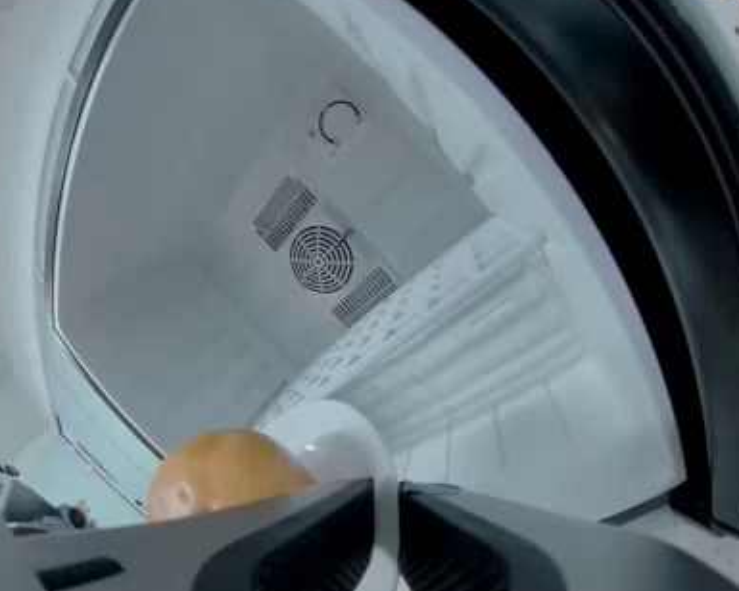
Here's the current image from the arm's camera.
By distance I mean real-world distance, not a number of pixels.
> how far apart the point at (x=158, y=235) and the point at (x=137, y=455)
roughly 219.6 centimetres
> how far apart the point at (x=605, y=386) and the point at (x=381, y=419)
roughly 30.5 centimetres
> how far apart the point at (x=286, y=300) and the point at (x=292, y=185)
roughly 14.7 centimetres
